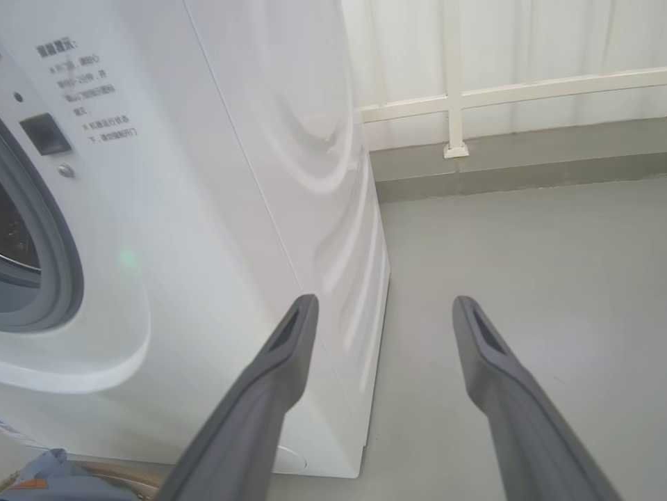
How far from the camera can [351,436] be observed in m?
0.391

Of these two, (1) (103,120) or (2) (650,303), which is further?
(2) (650,303)

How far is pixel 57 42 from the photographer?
0.165 metres

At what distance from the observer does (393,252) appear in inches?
33.05

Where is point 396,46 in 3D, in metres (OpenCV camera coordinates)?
(0.176, -0.557, 0.962)

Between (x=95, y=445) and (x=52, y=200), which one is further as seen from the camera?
(x=95, y=445)

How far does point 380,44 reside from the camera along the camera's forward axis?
0.969 m

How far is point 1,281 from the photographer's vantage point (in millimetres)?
366

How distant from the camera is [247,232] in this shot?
0.752 ft

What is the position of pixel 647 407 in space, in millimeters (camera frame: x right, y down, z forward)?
(402, 200, 369)

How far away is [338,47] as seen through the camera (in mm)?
469

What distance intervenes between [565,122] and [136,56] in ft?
3.934

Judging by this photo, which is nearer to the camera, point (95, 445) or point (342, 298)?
point (342, 298)

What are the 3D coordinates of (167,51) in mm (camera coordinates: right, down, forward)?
(-77, -93, 177)

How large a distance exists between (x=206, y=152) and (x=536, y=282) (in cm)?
62.8

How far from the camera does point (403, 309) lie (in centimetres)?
65.9

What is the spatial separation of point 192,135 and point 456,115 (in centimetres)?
97.2

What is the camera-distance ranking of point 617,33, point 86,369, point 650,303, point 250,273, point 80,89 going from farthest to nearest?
point 617,33, point 650,303, point 86,369, point 250,273, point 80,89

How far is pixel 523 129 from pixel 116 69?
116.4 centimetres

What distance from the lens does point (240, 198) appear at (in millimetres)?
226

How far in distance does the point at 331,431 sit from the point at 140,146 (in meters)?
0.291

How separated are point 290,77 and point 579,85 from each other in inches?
36.76

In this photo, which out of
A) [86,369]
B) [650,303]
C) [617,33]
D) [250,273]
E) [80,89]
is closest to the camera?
[80,89]
